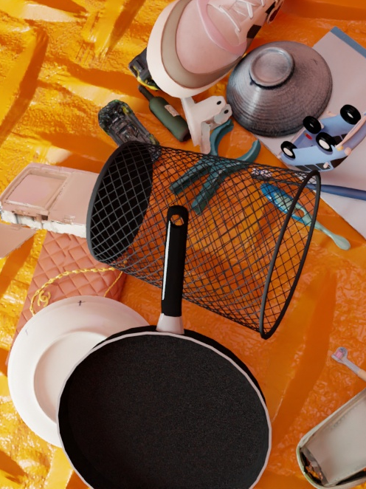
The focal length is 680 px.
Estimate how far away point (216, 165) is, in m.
0.841
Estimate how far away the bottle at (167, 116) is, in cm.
88.8
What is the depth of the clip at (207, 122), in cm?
86.0
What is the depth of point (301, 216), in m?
0.802
